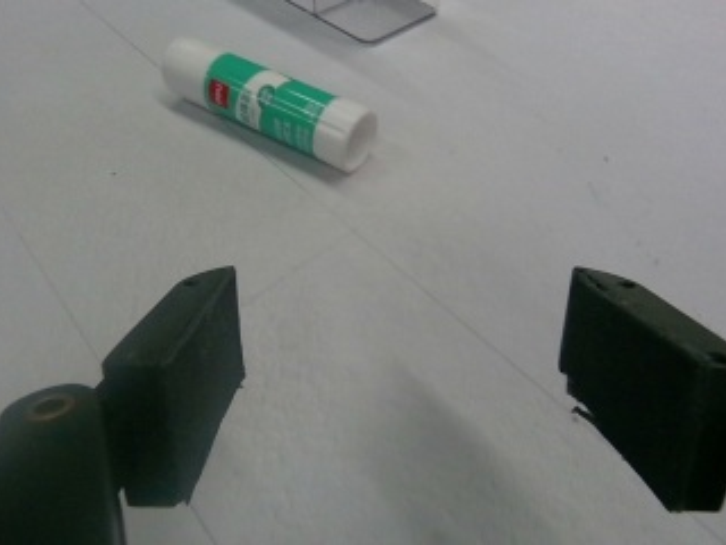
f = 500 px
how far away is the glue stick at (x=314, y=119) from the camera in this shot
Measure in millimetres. roughly 185 millimetres
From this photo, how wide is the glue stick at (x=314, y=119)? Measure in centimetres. roughly 2.3 centimetres
